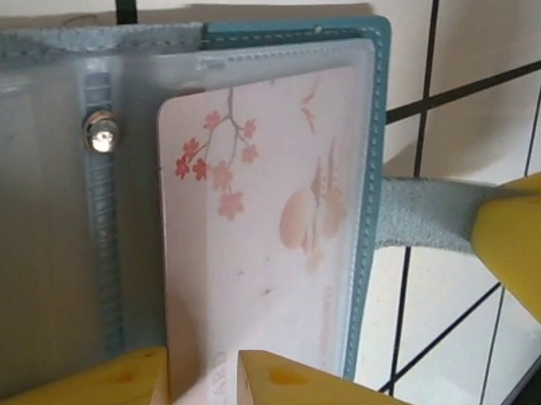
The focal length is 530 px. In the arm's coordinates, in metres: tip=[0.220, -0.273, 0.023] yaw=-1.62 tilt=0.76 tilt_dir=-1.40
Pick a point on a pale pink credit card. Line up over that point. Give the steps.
Pale pink credit card: pixel (261, 163)
Spot straight below the gripper: (189, 364)
Error right in the picture ≈ 0.018 m
Error up in the picture ≈ 0.034 m
Picture right, in the arm's axes = (cos(yaw), sin(yaw)) = (cos(-1.62), sin(-1.62)) = (-0.049, -0.999)
Picture up, in the arm's axes = (-sin(yaw), cos(yaw)) = (0.999, -0.049)
Move = error right × picture right + error up × picture up = 0.018 × (-0.049, -0.999) + 0.034 × (0.999, -0.049) = (0.033, -0.020) m
Goal = tip + move = (0.220, -0.273) + (0.033, -0.020) = (0.253, -0.293) m
Distance to move = √(0.033² + (-0.020)²) = 0.039 m
Lined up before moving (within 0.02 m)? 0.039 ≥ 0.02, so no
